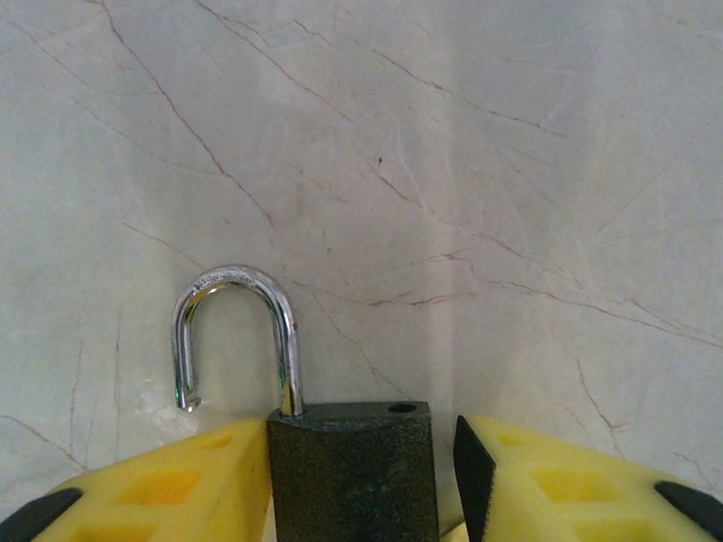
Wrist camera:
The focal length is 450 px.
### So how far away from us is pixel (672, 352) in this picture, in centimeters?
approximately 9.3 centimeters

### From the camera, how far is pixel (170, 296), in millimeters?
approximately 94 millimeters

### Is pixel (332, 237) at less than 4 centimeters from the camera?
no

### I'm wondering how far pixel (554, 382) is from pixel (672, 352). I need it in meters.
approximately 0.026 meters

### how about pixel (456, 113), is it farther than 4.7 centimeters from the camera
yes

